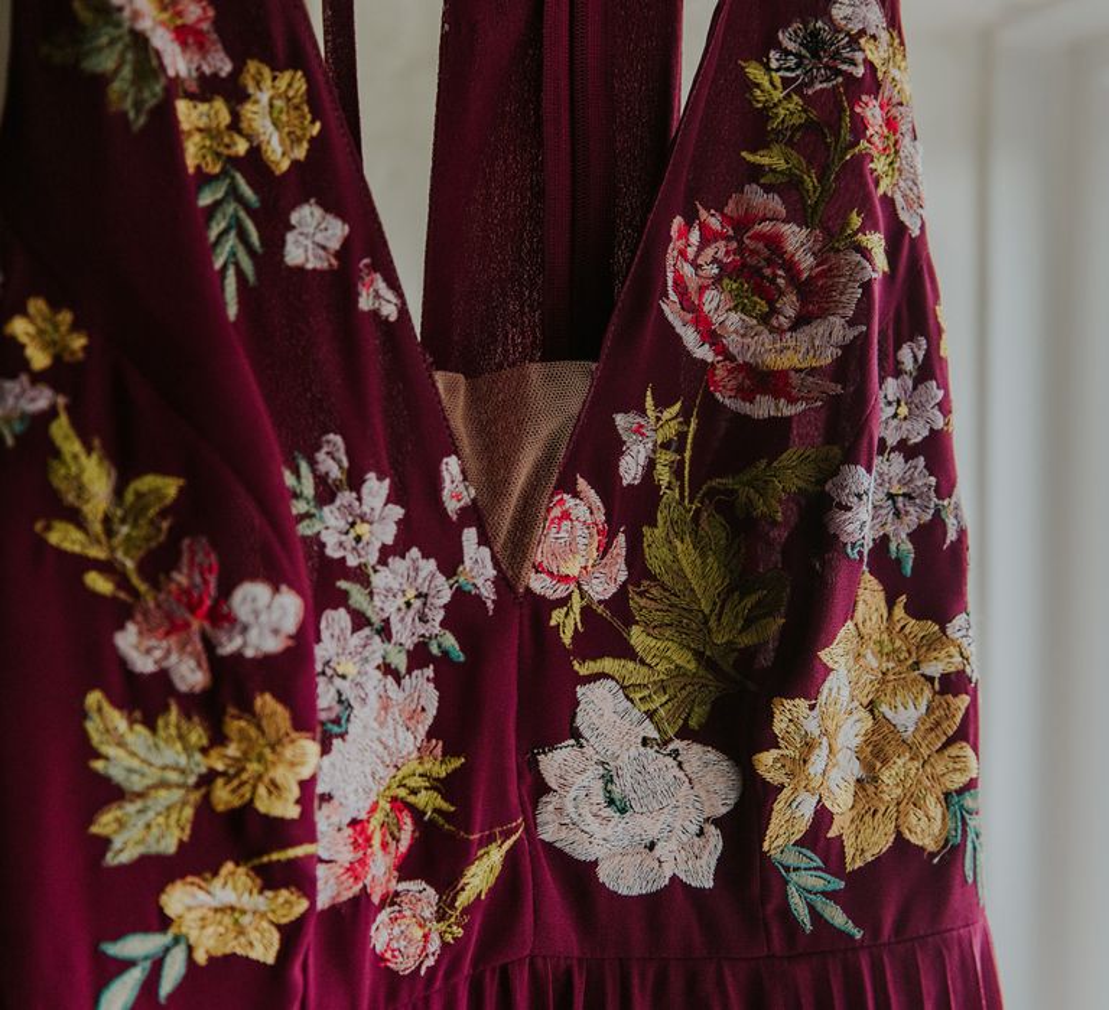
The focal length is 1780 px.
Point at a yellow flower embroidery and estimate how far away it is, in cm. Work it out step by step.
Pixel: (812, 758)
Endpoints: (774, 852), (844, 674)
Span in pixels = √((844 - 774)² + (852 - 674)²) = 191 px
True span ≈ 6.7 cm
Distance from the camera = focal length × true span / span in pixels = 1780 × 6.7 / 191 = 62.4 cm
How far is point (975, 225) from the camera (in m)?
0.830
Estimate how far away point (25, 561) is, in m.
0.487
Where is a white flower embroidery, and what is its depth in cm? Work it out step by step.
Pixel: (634, 797)
Endpoints: (575, 726), (714, 875)
Span in pixels = √((714 - 575)² + (875 - 726)²) = 204 px
True span ≈ 7.1 cm
Distance from the camera = focal length × true span / span in pixels = 1780 × 7.1 / 204 = 62.0 cm
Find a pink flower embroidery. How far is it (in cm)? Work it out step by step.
Pixel: (763, 303)
Endpoints: (725, 208), (803, 410)
Span in pixels = √((803 - 725)² + (410 - 208)²) = 217 px
True span ≈ 7.7 cm
Distance from the camera = focal length × true span / span in pixels = 1780 × 7.7 / 217 = 63.2 cm
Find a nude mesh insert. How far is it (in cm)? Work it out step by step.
Pixel: (516, 445)
Endpoints: (513, 583), (524, 364)
Span in pixels = √((524 - 513)² + (583 - 364)²) = 219 px
True span ≈ 7.5 cm
Distance from the camera = focal length × true span / span in pixels = 1780 × 7.5 / 219 = 61.0 cm
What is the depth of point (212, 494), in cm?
50.6
